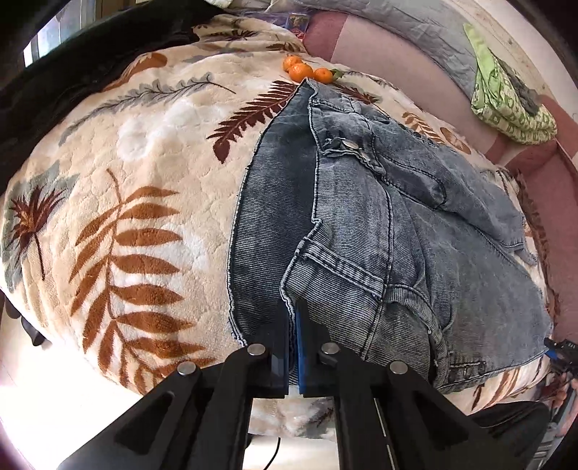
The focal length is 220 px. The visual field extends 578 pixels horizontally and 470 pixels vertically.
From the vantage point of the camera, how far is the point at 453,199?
192mm

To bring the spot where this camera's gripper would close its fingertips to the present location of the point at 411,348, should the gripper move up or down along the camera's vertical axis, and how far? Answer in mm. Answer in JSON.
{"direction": "down", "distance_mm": 30}

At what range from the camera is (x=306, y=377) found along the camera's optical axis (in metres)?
0.069

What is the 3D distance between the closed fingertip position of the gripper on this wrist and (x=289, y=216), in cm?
5.7

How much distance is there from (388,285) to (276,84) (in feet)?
0.969

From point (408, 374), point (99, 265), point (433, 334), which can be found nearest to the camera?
point (408, 374)

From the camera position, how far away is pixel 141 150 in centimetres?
14.1

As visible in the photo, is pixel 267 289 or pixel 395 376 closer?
pixel 395 376

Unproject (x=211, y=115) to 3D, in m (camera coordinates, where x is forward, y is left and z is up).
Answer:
(0.182, 0.076, 0.133)

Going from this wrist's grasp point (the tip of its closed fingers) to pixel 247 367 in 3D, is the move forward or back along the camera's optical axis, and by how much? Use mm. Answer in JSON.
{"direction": "back", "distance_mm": 62}

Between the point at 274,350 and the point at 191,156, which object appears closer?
the point at 274,350

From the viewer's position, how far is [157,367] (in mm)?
98

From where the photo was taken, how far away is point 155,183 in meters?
0.132

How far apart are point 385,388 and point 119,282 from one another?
144mm

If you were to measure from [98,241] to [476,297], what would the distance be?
1.082 feet

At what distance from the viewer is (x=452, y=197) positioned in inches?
7.53

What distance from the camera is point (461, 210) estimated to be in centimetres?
19.9

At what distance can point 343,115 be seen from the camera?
0.198 meters

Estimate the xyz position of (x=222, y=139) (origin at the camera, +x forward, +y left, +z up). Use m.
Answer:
(0.172, 0.057, 0.096)

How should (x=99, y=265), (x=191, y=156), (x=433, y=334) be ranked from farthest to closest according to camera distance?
(x=191, y=156)
(x=433, y=334)
(x=99, y=265)

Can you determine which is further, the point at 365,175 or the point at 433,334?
the point at 365,175

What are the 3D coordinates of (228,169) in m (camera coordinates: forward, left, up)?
(0.158, 0.046, 0.061)

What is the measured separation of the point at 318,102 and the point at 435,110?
53.5 centimetres

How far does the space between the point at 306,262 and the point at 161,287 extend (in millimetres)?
85

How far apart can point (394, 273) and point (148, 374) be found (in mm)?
166

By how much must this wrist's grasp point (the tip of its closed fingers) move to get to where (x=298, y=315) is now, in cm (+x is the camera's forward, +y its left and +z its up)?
(-2.8, -0.5, 0.3)

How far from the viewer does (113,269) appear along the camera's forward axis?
0.105 m
